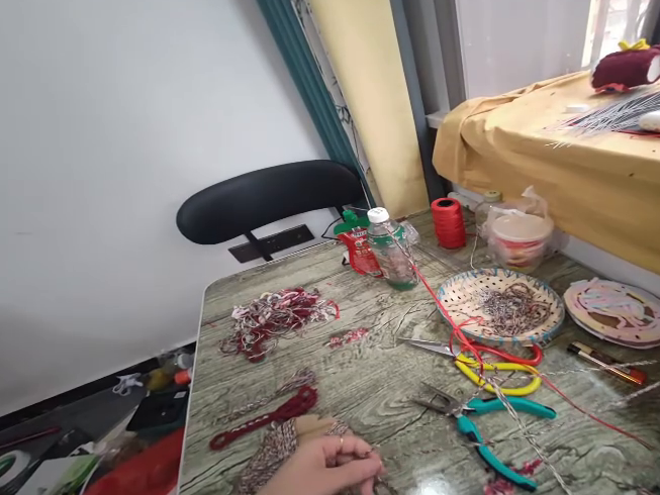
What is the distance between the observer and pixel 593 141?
1.019 ft

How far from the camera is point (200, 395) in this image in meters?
0.569

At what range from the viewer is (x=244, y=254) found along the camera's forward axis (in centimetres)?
112.9

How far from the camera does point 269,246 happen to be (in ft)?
3.679

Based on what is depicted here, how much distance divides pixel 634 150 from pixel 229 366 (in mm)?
694

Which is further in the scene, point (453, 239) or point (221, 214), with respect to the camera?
point (221, 214)

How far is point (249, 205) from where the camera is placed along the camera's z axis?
0.840 m

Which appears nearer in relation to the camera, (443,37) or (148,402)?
(443,37)

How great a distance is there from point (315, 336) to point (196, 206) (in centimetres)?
50.1

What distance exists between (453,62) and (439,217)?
365mm

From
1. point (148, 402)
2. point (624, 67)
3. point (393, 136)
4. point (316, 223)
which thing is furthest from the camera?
point (148, 402)

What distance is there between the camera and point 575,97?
1.491 feet

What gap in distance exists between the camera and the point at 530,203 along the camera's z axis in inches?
17.01

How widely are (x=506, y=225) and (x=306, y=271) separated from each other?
453mm

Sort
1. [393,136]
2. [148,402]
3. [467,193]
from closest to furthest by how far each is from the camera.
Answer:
[393,136], [467,193], [148,402]

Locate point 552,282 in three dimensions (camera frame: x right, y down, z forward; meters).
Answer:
(0.375, 0.082, 0.488)

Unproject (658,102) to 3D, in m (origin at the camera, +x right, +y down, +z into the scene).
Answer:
(0.463, -0.272, 0.343)

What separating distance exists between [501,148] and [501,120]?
0.229 feet

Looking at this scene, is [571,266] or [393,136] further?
[393,136]

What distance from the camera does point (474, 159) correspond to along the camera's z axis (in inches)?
21.58

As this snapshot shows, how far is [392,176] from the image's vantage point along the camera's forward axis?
704mm

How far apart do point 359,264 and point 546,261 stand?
354 millimetres

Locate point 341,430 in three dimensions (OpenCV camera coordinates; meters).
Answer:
(0.019, 0.293, 0.426)
